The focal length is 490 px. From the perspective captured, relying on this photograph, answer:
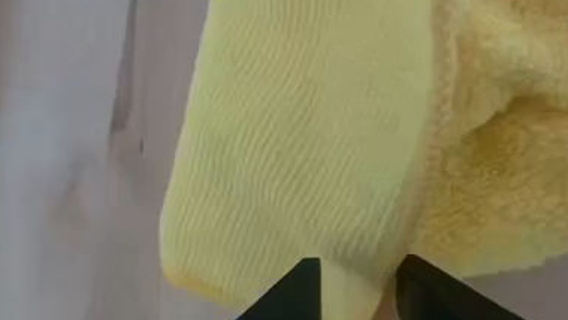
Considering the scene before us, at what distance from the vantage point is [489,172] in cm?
11.6

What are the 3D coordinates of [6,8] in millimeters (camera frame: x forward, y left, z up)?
(220, 120, 65)

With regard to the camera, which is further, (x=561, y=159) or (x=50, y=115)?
(x=50, y=115)

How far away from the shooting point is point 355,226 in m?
0.12

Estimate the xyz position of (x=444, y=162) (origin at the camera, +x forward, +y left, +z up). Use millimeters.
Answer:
(118, -40, -1)

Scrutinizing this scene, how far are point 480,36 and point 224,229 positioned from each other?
0.266ft

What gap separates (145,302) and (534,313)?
0.13 m

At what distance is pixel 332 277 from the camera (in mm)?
124

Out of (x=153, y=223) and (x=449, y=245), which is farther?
(x=153, y=223)

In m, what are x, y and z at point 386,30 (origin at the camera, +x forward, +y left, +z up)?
(0.117, -0.025, 0.031)

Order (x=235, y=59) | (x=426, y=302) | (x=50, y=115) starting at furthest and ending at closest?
(x=50, y=115) → (x=235, y=59) → (x=426, y=302)

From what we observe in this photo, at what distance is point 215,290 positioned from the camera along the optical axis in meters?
0.14

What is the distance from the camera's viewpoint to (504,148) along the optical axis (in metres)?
0.12

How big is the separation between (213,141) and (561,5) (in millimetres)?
92

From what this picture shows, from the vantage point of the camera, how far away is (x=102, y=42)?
194 millimetres

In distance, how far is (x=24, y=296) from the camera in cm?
20.4

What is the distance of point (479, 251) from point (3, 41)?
212mm

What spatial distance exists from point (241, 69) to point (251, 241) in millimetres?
46

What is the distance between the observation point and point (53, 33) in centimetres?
20.7

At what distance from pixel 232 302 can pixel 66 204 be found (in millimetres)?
98

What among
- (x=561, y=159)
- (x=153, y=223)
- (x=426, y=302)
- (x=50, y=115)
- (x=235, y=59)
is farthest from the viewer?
(x=50, y=115)

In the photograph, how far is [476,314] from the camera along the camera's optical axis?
72mm
